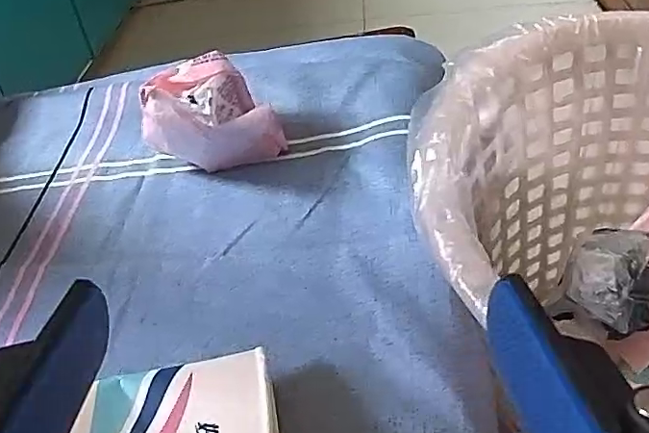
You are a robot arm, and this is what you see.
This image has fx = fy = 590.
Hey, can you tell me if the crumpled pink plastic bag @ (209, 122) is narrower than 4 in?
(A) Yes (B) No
A

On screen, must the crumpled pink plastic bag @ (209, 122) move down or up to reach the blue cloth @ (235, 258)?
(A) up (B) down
B

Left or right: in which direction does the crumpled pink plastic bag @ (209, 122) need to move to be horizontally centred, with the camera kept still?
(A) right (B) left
A

